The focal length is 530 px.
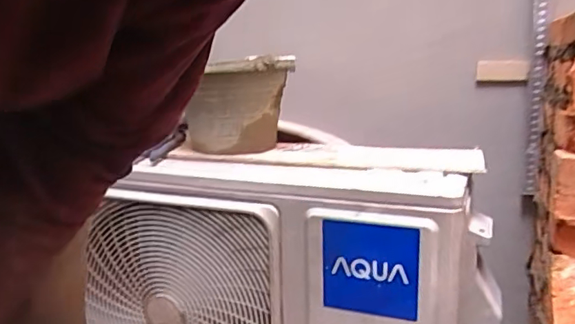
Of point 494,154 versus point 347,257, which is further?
point 494,154

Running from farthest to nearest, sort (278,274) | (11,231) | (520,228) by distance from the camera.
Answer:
(520,228) > (278,274) > (11,231)

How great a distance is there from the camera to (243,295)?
0.901 meters

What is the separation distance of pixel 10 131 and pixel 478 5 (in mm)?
936

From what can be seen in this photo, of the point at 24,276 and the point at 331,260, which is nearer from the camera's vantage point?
the point at 24,276

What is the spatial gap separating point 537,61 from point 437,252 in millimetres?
472

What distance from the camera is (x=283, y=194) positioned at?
0.841 meters

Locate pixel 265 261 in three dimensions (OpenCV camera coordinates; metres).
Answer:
(-0.037, 0.163, 0.870)

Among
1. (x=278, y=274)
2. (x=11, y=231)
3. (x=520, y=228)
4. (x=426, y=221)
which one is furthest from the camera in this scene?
(x=520, y=228)

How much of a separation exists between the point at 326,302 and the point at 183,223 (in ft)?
0.891

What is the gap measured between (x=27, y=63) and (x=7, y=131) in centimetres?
11.8

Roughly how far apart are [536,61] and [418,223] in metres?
0.461

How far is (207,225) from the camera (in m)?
0.886

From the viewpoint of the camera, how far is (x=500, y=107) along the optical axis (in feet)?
3.459

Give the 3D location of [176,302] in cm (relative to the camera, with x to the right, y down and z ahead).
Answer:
(-19.7, 25.1, 94.4)

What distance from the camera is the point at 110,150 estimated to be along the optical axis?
36.0 centimetres

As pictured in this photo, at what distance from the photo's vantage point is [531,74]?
101.3cm

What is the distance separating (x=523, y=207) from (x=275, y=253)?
0.541 metres

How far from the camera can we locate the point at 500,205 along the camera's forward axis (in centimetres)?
109.3

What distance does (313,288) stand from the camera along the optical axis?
845 millimetres

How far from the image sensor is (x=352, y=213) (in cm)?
79.7

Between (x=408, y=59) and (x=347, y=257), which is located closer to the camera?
(x=347, y=257)

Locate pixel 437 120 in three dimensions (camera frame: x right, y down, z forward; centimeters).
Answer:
(31.4, -8.7, 110.9)
